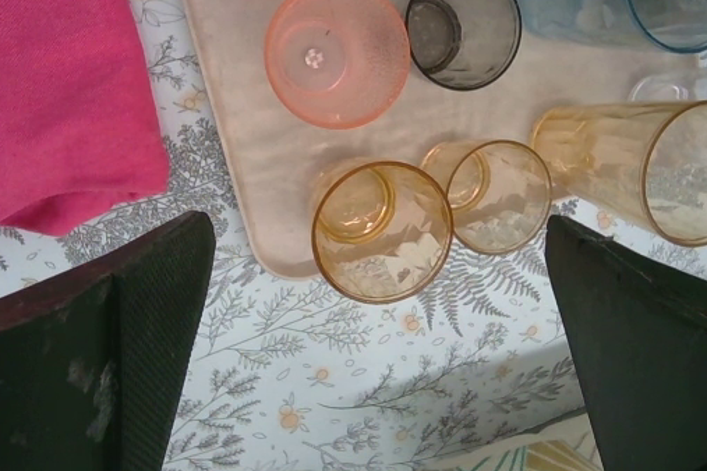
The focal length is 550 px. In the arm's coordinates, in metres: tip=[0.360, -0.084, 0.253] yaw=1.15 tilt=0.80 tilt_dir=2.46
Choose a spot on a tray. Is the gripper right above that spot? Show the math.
Tray: at (276, 153)
Spot straight below the gripper: (293, 148)
Offset right in the picture ≈ -0.012 m
Offset up in the picture ≈ -0.003 m
Picture right, in the arm's axes = (cos(yaw), sin(yaw)) = (cos(1.15), sin(1.15)) = (0.408, 0.913)
Picture up, in the arm's axes = (-sin(yaw), cos(yaw)) = (-0.913, 0.408)
Move = offset right * picture right + offset up * picture up = -0.012 * (0.408, 0.913) + (-0.003) * (-0.913, 0.408) = (-0.002, -0.012) m
New position = tip + move = (0.360, -0.084) + (-0.002, -0.012) = (0.358, -0.096) m
Distance to move = sqrt((-0.002)^2 + (-0.012)^2) = 0.012 m
Lined up (within 0.02 m)? 0.012 < 0.02, so yes
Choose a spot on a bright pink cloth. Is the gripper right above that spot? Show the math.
Bright pink cloth: at (48, 140)
Spot straight below the gripper: (293, 148)
Offset right in the picture ≈ -0.141 m
Offset up in the picture ≈ 0.012 m
Picture right, in the arm's axes = (cos(yaw), sin(yaw)) = (cos(1.15), sin(1.15)) = (0.408, 0.913)
Picture up, in the arm's axes = (-sin(yaw), cos(yaw)) = (-0.913, 0.408)
Move = offset right * picture right + offset up * picture up = -0.141 * (0.408, 0.913) + 0.012 * (-0.913, 0.408) = (-0.068, -0.124) m
New position = tip + move = (0.360, -0.084) + (-0.068, -0.124) = (0.292, -0.208) m
Distance to move = sqrt((-0.068)^2 + (-0.124)^2) = 0.141 m
Lined up (within 0.02 m)? 0.141 >= 0.02, so no
